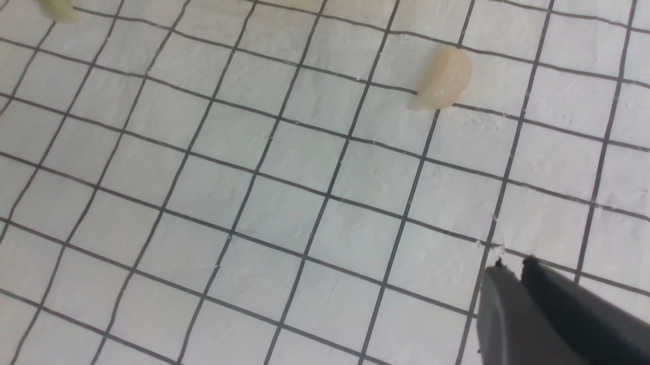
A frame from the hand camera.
1. Give me the depth of the whitish dumpling at pixel (441,79). (Unit: cm)
28.8
2. How far would I have to move to get from the spot at (227,135) to the whitish dumpling at pixel (441,79) in a straight line? (Unit: cm)
14.1
3. Could you check which is nearer to the camera, the spot at (600,282) or the spot at (99,80)?
spot at (600,282)
4. Depth-wise, the spot at (569,232) or the spot at (214,42): which comes first?
spot at (569,232)
5. Let me know whether the spot at (205,256) is farther from the camera than 10 cm.
yes
6. What distance separates the spot at (236,163) from the camera? (Unit: cm)
29.4
7. What distance separates the spot at (227,135) from the camera? (Unit: cm)
30.1
8. Between the spot at (99,80) and the spot at (214,42), what's the distance? (Unit: cm)
8.8
